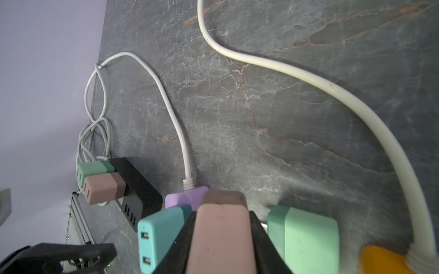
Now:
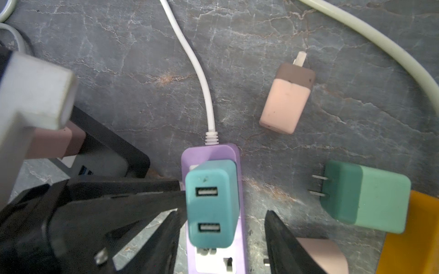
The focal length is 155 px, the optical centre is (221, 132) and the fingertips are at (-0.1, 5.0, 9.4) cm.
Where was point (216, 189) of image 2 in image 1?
[148, 234]
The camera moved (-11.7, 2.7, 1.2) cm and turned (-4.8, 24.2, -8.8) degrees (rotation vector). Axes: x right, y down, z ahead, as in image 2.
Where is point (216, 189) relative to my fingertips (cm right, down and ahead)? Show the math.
Match in image 1: (148, 234)
Lens distortion: small
With the camera's turn undone = (148, 234) rotated by (4.8, -24.2, 8.8) degrees = (27, 230)
Shift in x = 27 - 216 = -189 px
Pixels from centre = 27 - 221 = -194 px
Depth = (focal length * move right - pixels from centre * move ahead) / shift = (155 * (-11.7) - (-194) * 1.2) / (-189) = (-1813.5 - (-232.8)) / (-189) = -1580.7 / (-189) = 8.4 cm
Right of the camera ≈ -0.3 cm
Down from the camera ≈ 2.9 cm
Offset = (right, down, depth) - fingertips = (-0.3, 2.9, 8.4) - (-0.1, 5.0, 9.4) = (-0.2, -2.1, -1.0) cm
Is that point where the fingertips would close? no
